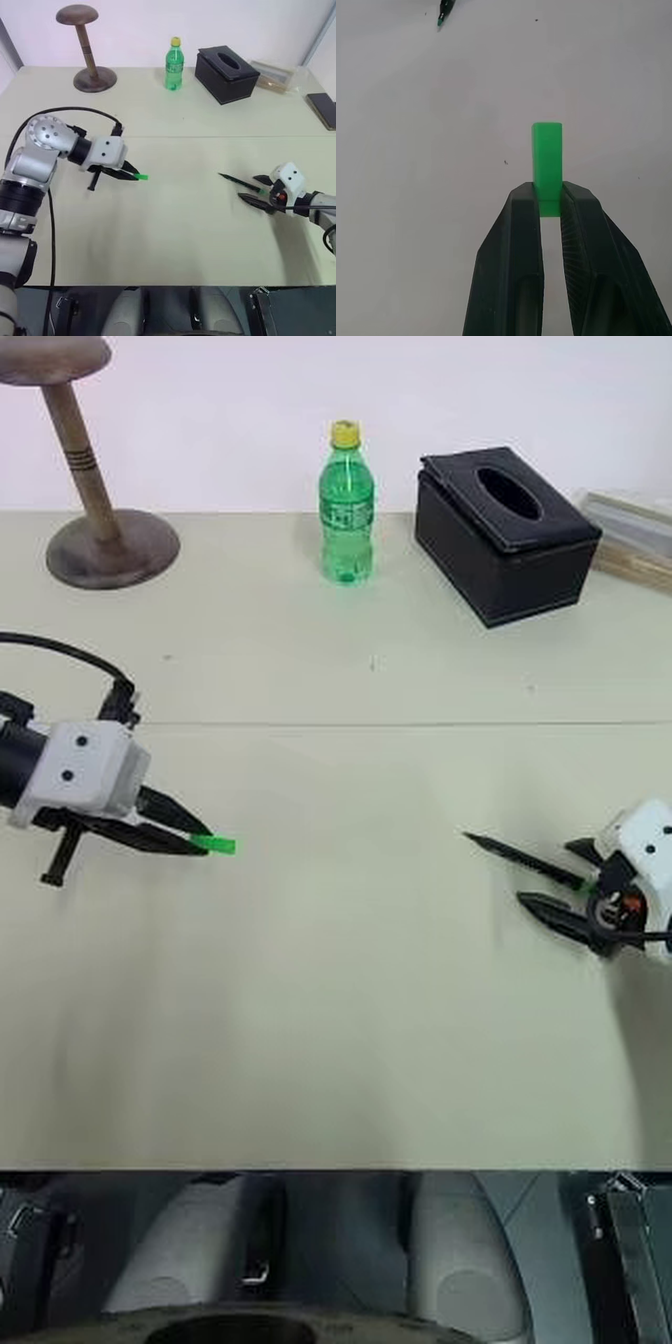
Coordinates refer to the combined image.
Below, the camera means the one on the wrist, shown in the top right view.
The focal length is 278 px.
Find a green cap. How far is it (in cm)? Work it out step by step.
Location: (547, 158)
Edges: (547, 122), (547, 216)
Size in pixels = 216 - 122 = 94 px
True size ≈ 3.2 cm
Depth = focal length * true size / size in pixels = 278 * 3.2 / 94 = 9.5 cm
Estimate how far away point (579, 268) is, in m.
0.07
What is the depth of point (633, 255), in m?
0.07
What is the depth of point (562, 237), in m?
0.09
